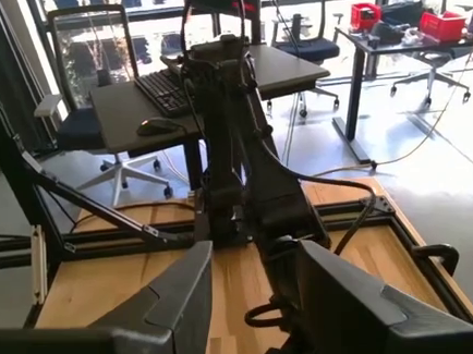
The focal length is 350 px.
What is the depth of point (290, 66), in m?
1.327
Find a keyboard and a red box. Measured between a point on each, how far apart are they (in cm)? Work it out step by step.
Keyboard: at (159, 84), depth ≈ 138.9 cm
Red box: at (443, 28), depth ≈ 217.0 cm
Gap across the image ≈ 172.2 cm
Depth gap = 217.0 − 138.9 = 78.1 cm
Distance = √(gap across the image² + depth gap²) = √(172.2² + 78.1²) = 189.1 cm
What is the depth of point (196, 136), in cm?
114.3
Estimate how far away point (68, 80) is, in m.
2.366
